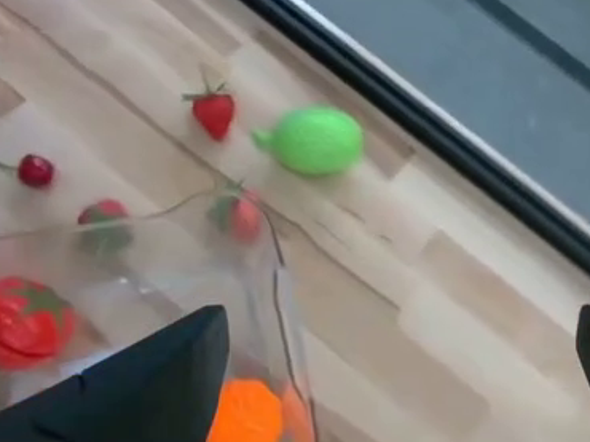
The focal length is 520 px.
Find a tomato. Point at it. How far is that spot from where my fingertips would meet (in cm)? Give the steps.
Where the fingertips would meet: pixel (420, 329), depth: about 10.9 cm
Tomato: pixel (23, 319), depth: about 29.2 cm
Ahead = object depth - fingertip depth = 29.2 - 10.9 = 18.3 cm
Right of the fingertips: about -20.7 cm
Down from the fingertips: about 2.6 cm
Distance = sqrt(ahead^2 + right^2 + down^2) = sqrt(18.3^2 + (-20.7)^2 + 2.6^2) = 27.8 cm
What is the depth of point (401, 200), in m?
0.425
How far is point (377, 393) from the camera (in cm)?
37.3
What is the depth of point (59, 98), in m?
0.392
